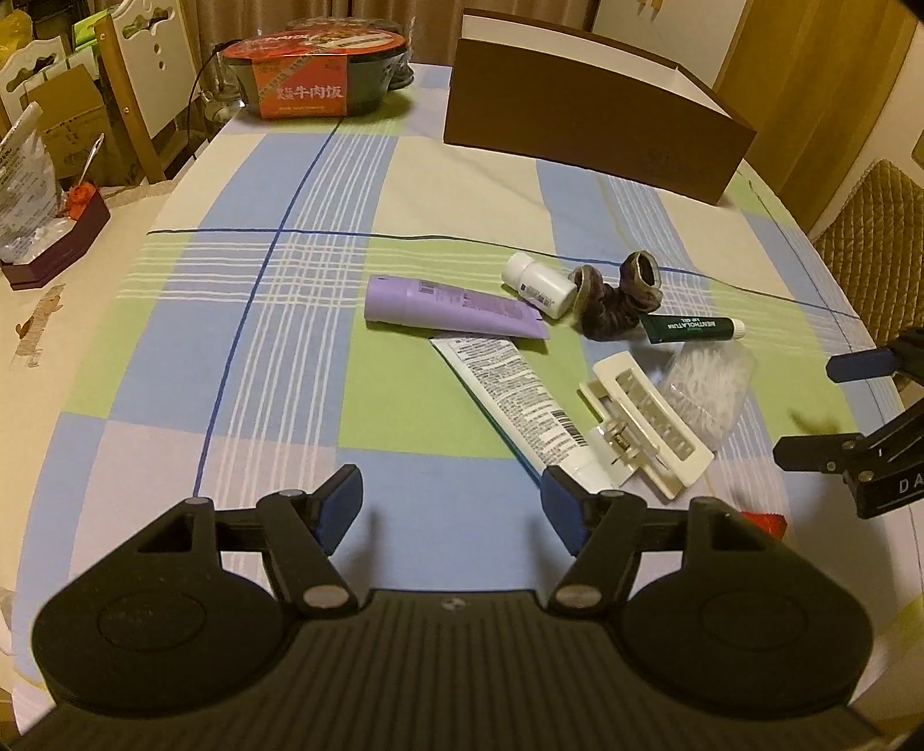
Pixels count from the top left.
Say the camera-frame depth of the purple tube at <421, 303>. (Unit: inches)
about 9.6 inches

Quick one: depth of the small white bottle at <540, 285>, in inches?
about 10.7 inches

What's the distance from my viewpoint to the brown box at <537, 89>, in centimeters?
about 34.5 centimeters

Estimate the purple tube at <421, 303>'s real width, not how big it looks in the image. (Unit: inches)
about 1.0 inches

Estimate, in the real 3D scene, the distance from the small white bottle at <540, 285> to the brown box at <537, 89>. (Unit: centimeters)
about 22.8 centimeters

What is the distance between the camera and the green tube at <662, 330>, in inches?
about 9.6 inches

